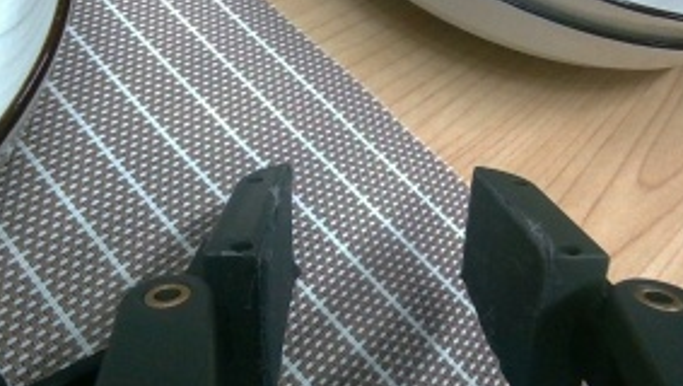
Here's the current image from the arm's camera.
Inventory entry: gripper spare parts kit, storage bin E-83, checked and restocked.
<question>What distance is point (x=551, y=283) from the camera at? (in centimeters) Answer in a sentence.</question>
<answer>It's 7.2cm away.</answer>
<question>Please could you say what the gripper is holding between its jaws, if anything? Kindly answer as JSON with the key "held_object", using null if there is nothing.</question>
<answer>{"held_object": null}</answer>
<question>Based on this photo, what's the distance between the grey striped woven placemat @ (x=184, y=121) and point (x=312, y=225)? (in centimeters) Tell me briefly.</question>
<answer>roughly 3.9cm</answer>
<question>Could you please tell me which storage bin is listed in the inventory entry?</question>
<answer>E-83</answer>
<question>Looking at this photo, is point (x=167, y=382) farther from the camera than point (x=10, y=285)? Write 1 for yes and 0 for no.</question>
<answer>0</answer>
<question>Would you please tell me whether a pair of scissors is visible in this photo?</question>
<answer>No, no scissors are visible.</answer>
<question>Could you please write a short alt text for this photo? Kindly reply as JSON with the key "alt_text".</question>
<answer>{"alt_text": "Open black gripper jaws over a grey woven mat with pale stripes on a wooden surface, with parts of two dark-rimmed pale dishes at the edges"}</answer>
<question>What is the depth value of the grey striped woven placemat @ (x=184, y=121)? (in centimeters) Answer in a sentence.</question>
<answer>The camera is 12.2cm from the grey striped woven placemat @ (x=184, y=121).</answer>
